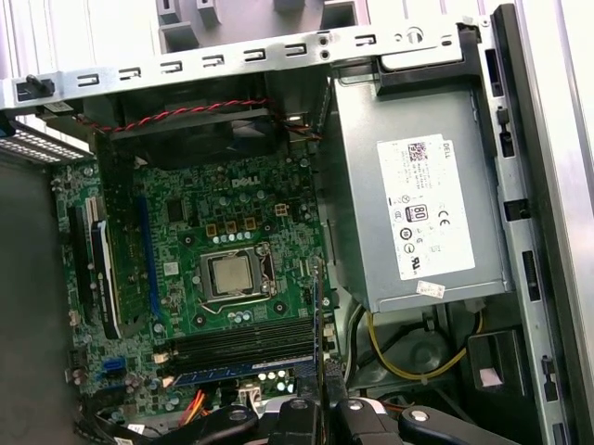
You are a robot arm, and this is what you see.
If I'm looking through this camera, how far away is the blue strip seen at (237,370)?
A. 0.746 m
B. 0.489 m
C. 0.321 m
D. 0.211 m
C

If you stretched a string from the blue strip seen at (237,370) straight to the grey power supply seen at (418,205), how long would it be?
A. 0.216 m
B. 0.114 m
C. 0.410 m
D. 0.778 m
A

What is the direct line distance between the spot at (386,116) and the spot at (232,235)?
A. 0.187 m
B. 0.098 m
A

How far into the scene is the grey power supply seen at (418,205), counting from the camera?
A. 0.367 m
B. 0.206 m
B

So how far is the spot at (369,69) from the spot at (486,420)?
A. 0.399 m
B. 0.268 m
B

